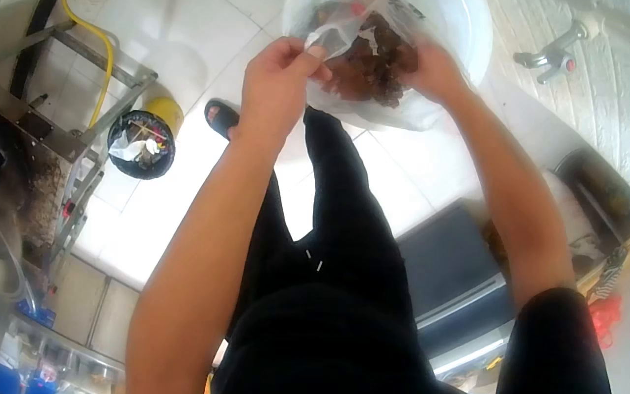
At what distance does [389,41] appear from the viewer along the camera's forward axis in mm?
503

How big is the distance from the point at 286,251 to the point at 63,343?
2.156 m

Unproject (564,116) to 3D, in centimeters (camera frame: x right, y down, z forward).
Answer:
(64.3, -22.8, 55.6)

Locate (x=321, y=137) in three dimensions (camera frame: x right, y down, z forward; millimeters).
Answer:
(19, -168, 849)

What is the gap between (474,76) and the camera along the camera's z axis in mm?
643

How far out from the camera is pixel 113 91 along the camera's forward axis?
1.112 metres

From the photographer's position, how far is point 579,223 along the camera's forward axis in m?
1.474

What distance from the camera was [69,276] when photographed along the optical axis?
5.408ft

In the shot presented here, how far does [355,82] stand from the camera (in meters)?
0.530

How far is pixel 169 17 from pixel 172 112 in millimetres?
422

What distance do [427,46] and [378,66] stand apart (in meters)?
0.121

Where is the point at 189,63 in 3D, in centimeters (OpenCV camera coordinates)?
(-49.4, -55.1, 105.4)

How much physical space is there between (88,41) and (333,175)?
1.108 meters

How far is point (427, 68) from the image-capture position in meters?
0.447

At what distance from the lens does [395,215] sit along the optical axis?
1.727 m

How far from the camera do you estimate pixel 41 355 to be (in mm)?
1398
